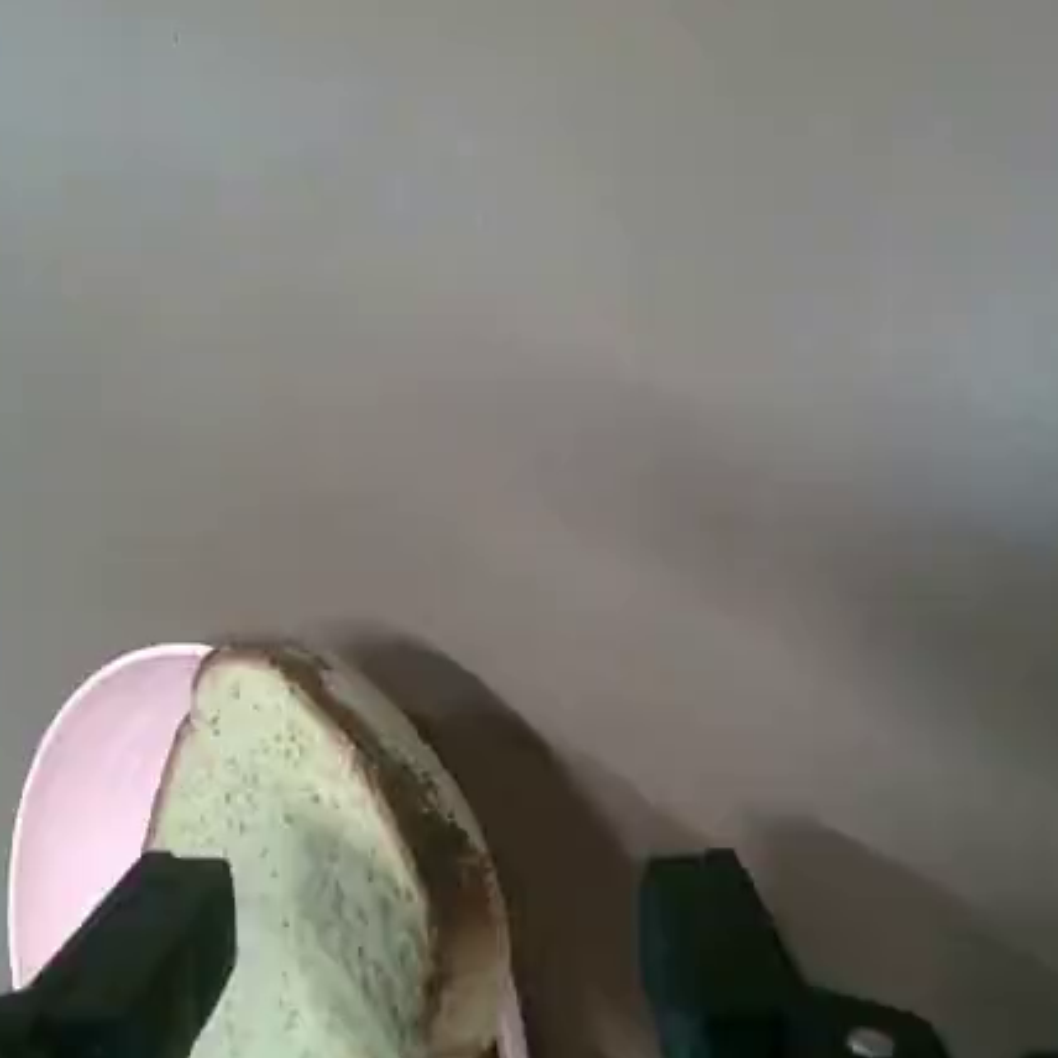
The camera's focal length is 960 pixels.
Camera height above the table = 18.5 cm
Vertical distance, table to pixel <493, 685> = 0.0 cm
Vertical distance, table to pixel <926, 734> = 0.0 cm
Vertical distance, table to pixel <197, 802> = 4.7 cm
